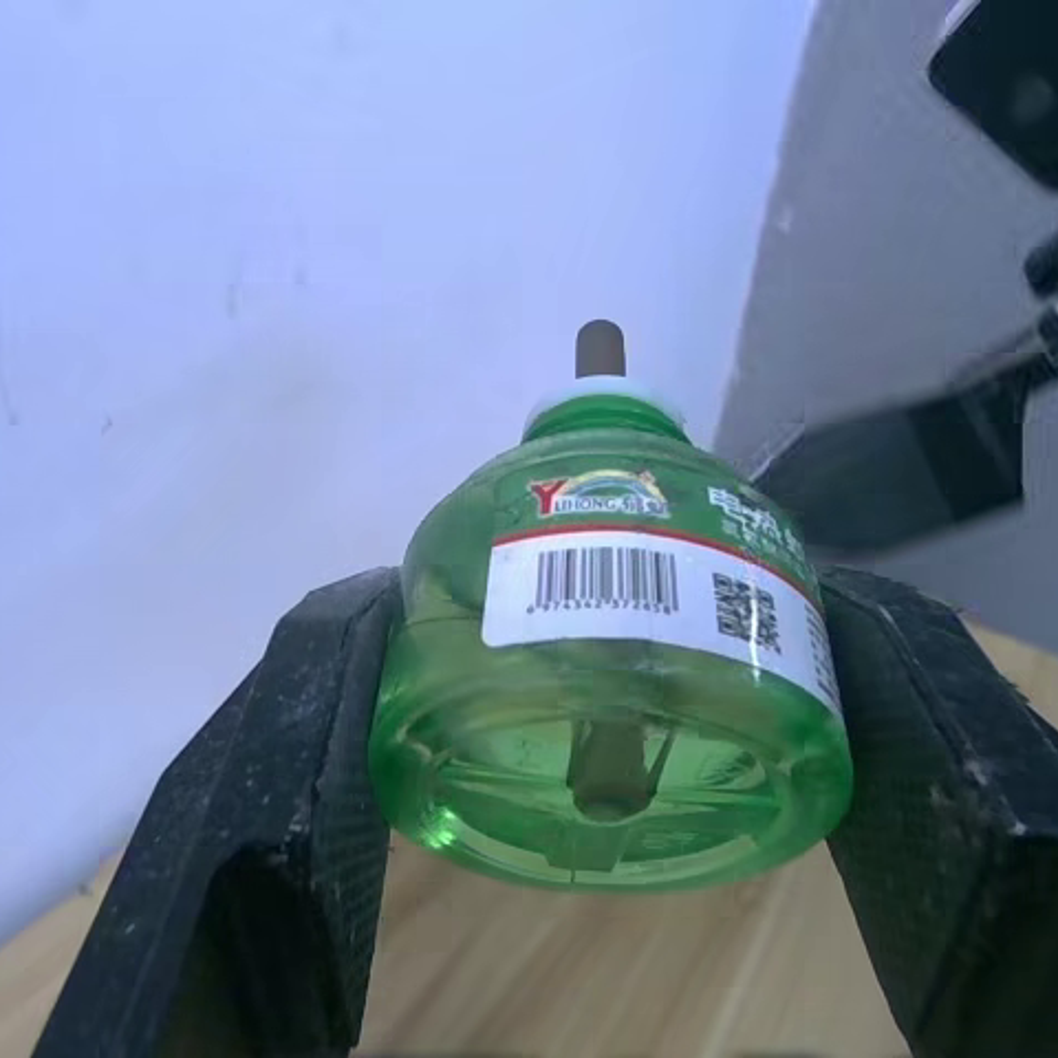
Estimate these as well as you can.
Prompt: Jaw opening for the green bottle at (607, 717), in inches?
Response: 1.8 inches.

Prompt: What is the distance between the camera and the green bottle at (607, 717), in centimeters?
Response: 6.7 centimeters.

